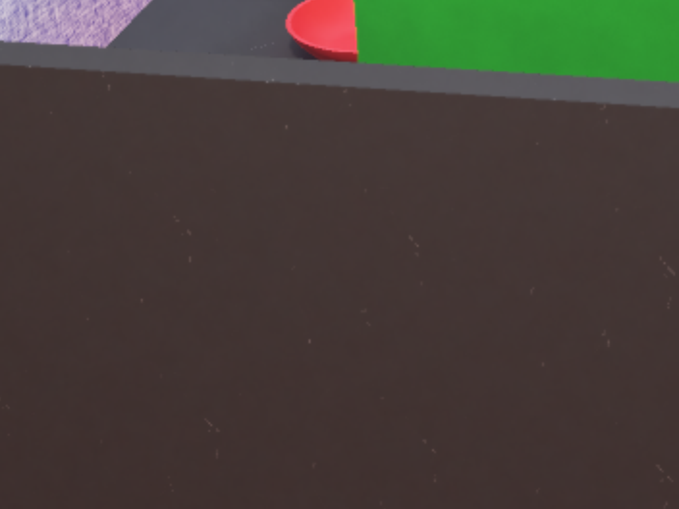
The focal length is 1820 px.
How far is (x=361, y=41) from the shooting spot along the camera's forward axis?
96.8cm

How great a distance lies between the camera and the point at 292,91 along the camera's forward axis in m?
0.65

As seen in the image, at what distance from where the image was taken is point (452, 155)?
2.095 feet

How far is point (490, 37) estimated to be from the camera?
0.93 m
